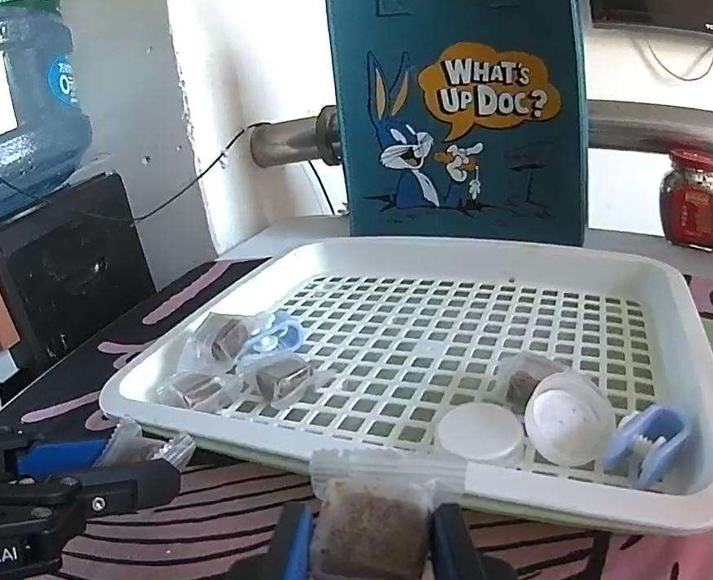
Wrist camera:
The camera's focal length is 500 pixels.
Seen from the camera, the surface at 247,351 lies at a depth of 28 cm.
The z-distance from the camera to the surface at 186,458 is 20 cm.
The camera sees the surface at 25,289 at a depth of 43 cm.
